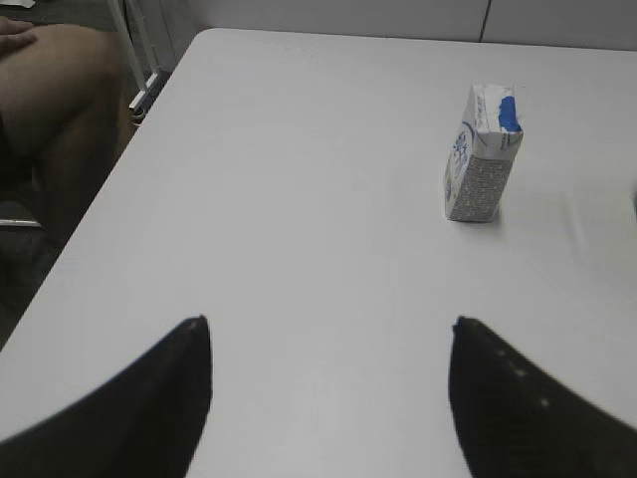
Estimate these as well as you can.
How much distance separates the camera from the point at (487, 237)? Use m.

The depth is 0.441 m.

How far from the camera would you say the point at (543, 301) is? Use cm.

39.6 cm from the camera.

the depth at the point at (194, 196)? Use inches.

Somewhere near 18.7 in.

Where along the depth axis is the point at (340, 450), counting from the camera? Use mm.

Maybe 322 mm.

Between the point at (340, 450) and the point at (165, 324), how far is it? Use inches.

It's about 6.4 in.

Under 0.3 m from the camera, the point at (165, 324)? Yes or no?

no

